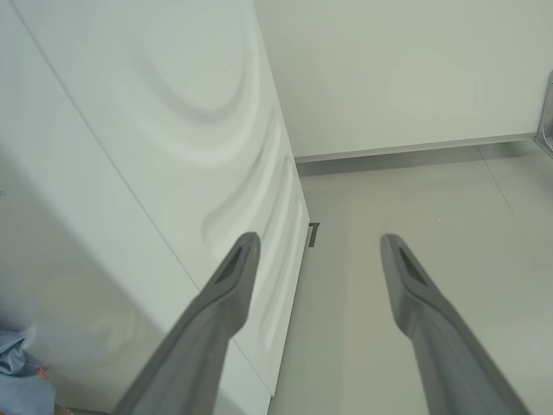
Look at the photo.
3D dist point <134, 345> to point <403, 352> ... 0.375 m
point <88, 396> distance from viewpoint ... 0.414 m
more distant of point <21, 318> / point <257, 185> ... Point <257, 185>
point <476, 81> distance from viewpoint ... 0.643 m
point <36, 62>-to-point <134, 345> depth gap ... 0.104 m
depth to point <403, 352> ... 0.454 m
